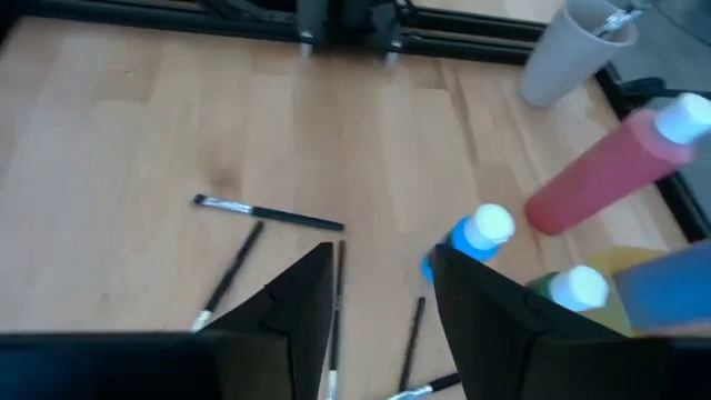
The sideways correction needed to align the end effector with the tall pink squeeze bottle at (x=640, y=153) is 19.6 cm to the right.
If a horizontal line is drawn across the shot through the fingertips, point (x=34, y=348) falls below it.
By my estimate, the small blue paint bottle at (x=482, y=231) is 23.8 cm from the camera.
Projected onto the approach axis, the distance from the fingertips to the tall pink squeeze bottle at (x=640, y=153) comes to 15.8 cm.
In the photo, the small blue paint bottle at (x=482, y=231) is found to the right of the gripper.
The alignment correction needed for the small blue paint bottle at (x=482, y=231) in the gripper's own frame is 7.4 cm to the right and 4.9 cm down.
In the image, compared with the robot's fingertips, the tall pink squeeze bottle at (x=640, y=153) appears higher.
